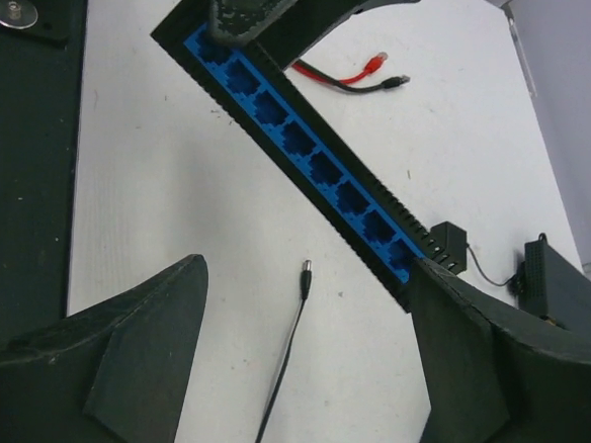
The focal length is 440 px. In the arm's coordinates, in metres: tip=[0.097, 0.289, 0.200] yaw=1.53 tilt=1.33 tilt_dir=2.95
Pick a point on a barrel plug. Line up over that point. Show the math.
Barrel plug: pixel (306, 273)
Spot straight below the gripper: (154, 337)
Offset right in the image ≈ 0.120 m
Offset up in the image ≈ 0.064 m
Image right, in the arm's axes = (cos(yaw), sin(yaw)) = (cos(1.53), sin(1.53)) = (0.041, 0.999)
Image up, in the arm's axes = (-sin(yaw), cos(yaw)) = (-0.999, 0.041)
Move = offset right × image right + offset up × image up = 0.120 × (0.041, 0.999) + 0.064 × (-0.999, 0.041) = (-0.059, 0.123) m
Goal = tip + move = (0.097, 0.289) + (-0.059, 0.123) = (0.038, 0.412) m
Distance to move = √((-0.059)² + 0.123²) = 0.136 m
Already lined up (within 0.02 m)? 0.136 ≥ 0.02, so no
